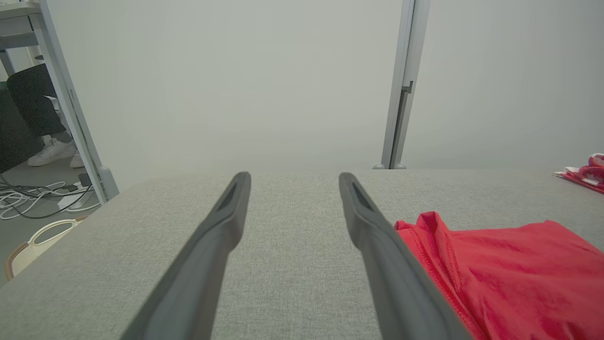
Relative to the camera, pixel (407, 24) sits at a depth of 60 centimeters.
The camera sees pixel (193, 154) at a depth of 79 centimeters.
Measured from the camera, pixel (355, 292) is 22 centimeters away.
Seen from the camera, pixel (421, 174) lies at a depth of 44 centimeters.
